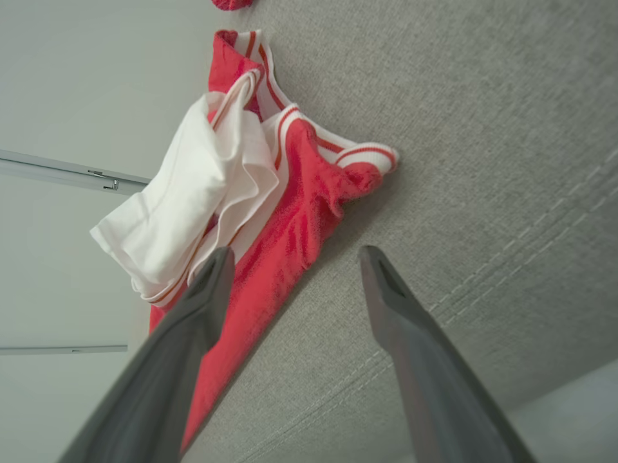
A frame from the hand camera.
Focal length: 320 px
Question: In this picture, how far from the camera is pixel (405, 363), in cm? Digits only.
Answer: 7.4

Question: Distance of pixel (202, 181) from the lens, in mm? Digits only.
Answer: 137

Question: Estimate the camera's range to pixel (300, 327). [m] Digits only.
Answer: 0.177

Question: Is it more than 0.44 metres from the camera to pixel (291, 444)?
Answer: Nope

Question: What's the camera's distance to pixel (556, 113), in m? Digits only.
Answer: 0.093

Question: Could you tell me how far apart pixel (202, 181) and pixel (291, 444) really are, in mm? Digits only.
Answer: 184

